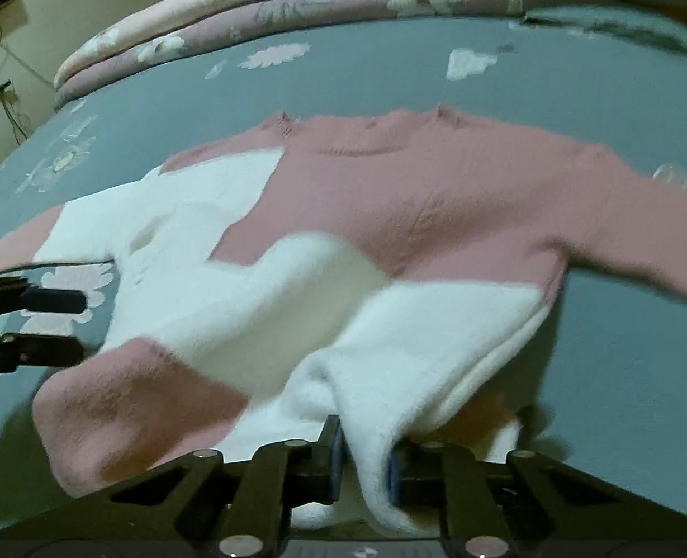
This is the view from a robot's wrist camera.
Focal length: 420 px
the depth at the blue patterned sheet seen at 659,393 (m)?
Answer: 0.180 m from the camera.
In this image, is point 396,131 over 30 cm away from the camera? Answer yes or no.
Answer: yes
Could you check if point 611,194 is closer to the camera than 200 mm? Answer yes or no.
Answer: no
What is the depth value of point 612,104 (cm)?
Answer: Close to 40.5 cm.
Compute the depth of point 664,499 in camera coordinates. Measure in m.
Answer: It's 0.142 m away.
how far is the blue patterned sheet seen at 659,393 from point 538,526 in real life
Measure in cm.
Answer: I'd say 19.1 cm.
